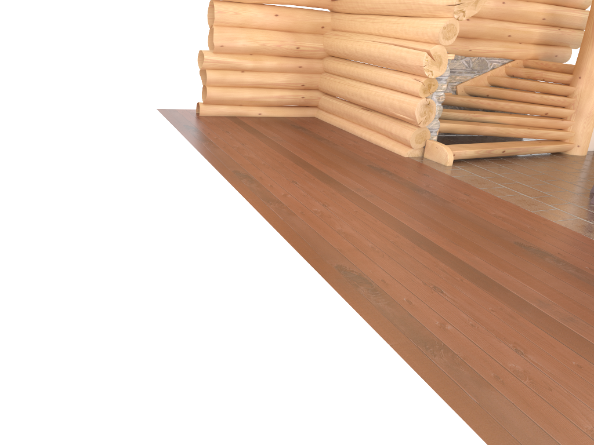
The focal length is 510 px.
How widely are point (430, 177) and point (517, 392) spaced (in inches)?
170

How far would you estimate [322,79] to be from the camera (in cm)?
994

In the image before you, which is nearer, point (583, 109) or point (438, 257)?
point (438, 257)

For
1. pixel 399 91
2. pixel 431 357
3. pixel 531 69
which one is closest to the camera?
pixel 431 357

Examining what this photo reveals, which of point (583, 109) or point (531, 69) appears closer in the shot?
point (583, 109)

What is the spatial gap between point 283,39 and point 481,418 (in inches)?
319

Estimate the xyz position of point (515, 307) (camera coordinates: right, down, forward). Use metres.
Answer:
(1.58, 0.62, 3.71)

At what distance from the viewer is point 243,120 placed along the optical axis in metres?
9.32

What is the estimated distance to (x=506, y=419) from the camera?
2623mm

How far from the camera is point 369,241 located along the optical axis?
4608 mm

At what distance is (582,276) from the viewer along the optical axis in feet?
14.1

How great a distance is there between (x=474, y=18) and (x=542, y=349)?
23.5ft

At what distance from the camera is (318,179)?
6.25 m

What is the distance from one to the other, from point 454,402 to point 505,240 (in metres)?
2.62

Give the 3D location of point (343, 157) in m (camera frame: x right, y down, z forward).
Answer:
(0.66, -0.94, 7.40)

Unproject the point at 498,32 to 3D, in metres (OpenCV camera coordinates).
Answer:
(3.53, -3.33, 9.00)

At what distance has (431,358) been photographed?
3.05 metres

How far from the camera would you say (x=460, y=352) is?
314 centimetres

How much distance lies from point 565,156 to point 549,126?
586 mm

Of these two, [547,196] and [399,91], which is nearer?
[547,196]

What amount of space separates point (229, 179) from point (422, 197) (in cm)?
225

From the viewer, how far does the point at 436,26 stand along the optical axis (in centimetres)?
704

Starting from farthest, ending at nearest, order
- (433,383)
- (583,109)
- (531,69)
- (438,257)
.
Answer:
1. (531,69)
2. (583,109)
3. (438,257)
4. (433,383)
